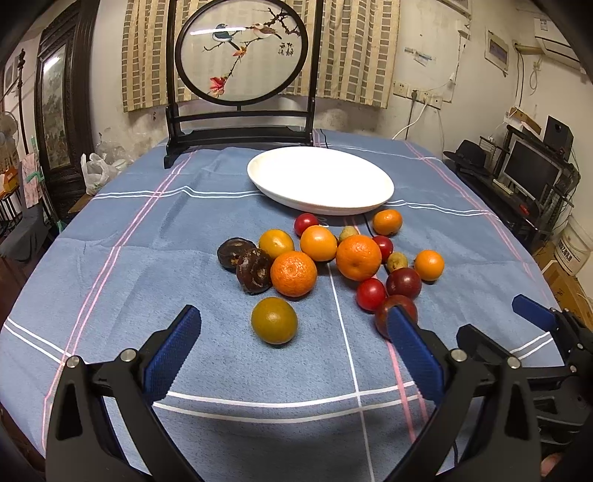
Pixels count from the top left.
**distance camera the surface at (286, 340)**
170 millimetres

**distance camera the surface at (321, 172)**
431 millimetres

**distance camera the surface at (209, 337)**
179 millimetres

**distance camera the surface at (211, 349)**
170 millimetres

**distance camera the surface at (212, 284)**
223 millimetres

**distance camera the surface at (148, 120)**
1002 millimetres

